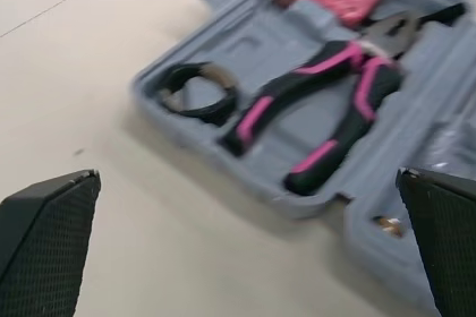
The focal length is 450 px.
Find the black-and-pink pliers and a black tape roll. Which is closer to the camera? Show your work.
Black-and-pink pliers: at (368, 56), depth: about 25.7 cm
Black tape roll: at (214, 114), depth: about 23.2 cm
Comparison: 23.2 < 25.7
Answer: black tape roll
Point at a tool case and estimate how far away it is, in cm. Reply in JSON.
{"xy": [253, 37], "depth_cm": 28.1}
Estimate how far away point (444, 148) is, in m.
0.21
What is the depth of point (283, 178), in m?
0.21
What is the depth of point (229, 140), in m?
0.22
